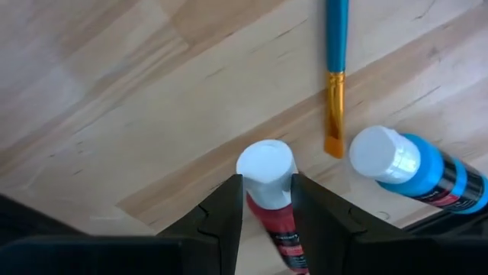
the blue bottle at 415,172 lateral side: Right
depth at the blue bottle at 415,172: 12 cm
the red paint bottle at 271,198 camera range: 11 cm
